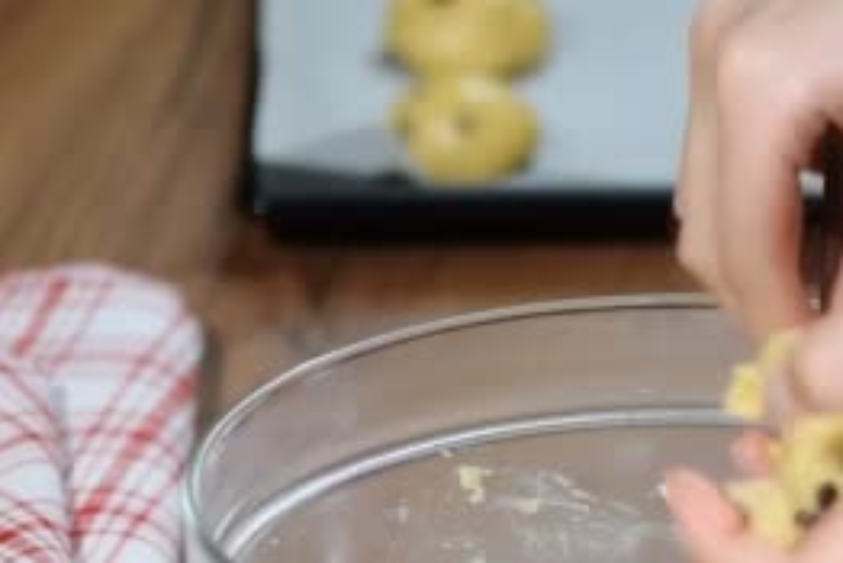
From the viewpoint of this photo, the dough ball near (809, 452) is 94.5 cm away.
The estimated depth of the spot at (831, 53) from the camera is 99.6 cm.
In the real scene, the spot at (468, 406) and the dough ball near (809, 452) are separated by 20.7 cm, point to point.
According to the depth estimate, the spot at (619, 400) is 114.6 cm from the camera.
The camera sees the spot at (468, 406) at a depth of 113.1 cm.
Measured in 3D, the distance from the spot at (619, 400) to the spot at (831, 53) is 18.0 cm.
